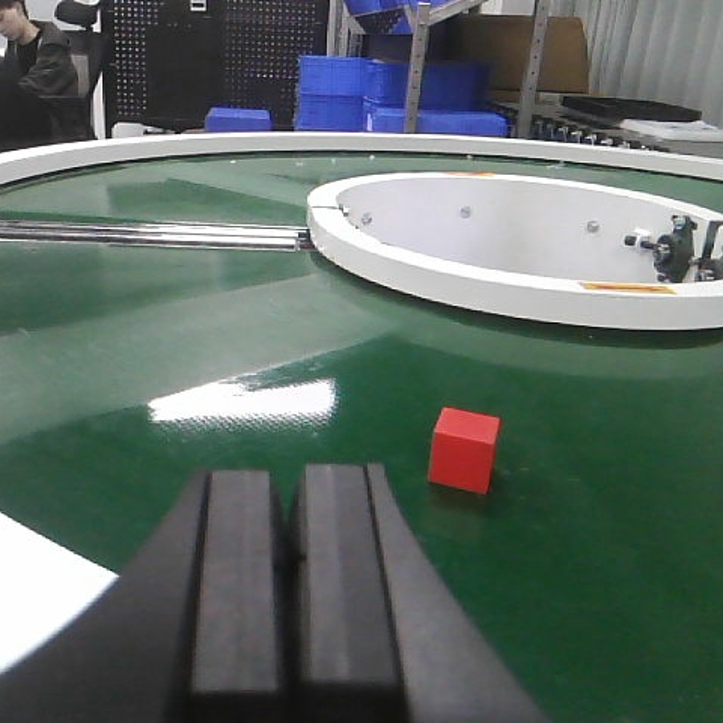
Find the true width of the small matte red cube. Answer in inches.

1.4 in

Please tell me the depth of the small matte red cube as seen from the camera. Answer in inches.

17.1 in

